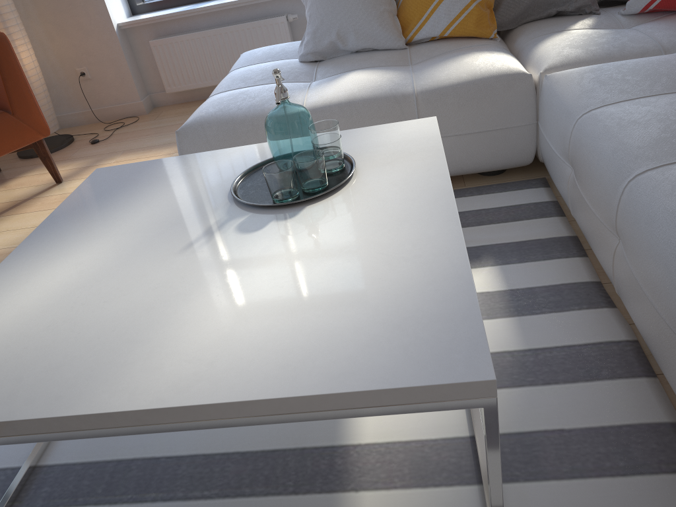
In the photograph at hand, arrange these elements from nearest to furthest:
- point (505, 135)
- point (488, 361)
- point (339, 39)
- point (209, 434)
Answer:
point (488, 361)
point (209, 434)
point (505, 135)
point (339, 39)

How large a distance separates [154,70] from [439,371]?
3.84 meters

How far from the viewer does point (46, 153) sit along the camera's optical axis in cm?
311

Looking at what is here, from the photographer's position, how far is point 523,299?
5.31 feet

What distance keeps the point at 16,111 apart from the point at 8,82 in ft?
0.45

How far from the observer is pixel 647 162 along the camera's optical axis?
132cm

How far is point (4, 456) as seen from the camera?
1.47 m

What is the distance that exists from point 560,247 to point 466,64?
0.79 metres

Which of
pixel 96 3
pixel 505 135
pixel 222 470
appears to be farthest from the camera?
pixel 96 3

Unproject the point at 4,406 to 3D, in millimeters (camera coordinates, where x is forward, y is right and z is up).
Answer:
(949, -541, -249)

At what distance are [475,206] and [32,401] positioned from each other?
1.58 metres

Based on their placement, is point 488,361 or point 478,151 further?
point 478,151

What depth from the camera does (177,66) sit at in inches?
156

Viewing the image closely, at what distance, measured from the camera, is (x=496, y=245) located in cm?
187

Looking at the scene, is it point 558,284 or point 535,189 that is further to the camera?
point 535,189

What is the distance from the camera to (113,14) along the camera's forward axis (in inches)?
150

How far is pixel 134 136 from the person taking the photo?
3.69 meters

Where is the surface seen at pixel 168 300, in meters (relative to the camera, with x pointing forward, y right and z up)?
(1.13, -0.33, -0.09)

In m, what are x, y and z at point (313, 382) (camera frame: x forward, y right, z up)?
(0.87, -0.04, -0.19)

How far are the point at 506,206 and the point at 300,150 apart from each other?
35.5 inches

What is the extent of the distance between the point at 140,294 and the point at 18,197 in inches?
93.7

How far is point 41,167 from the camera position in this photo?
3507 millimetres

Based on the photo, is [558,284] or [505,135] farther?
[505,135]
